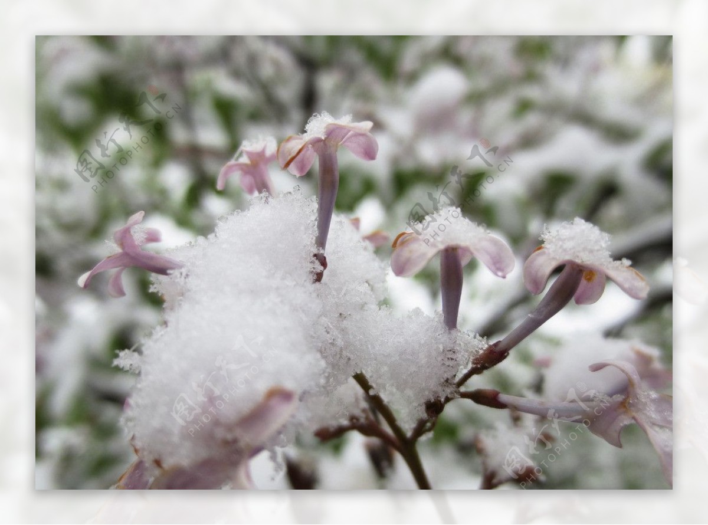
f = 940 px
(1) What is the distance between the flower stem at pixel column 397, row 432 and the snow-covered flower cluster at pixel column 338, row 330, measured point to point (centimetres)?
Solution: A string stretched from the flower stem at pixel column 397, row 432 to the snow-covered flower cluster at pixel column 338, row 330 would measure 2 cm.
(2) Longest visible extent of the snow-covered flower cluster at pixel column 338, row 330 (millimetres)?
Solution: The estimate for the length of the snow-covered flower cluster at pixel column 338, row 330 is 60 mm.
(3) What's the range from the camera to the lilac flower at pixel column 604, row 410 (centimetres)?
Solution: The camera sees the lilac flower at pixel column 604, row 410 at a depth of 10 cm.
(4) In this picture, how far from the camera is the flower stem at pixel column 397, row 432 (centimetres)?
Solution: The range from the camera to the flower stem at pixel column 397, row 432 is 11 cm.
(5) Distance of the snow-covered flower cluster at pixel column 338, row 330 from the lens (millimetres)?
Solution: The camera sees the snow-covered flower cluster at pixel column 338, row 330 at a depth of 96 mm.
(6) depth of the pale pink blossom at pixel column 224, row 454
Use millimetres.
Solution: Seen from the camera, the pale pink blossom at pixel column 224, row 454 lies at a depth of 83 mm.
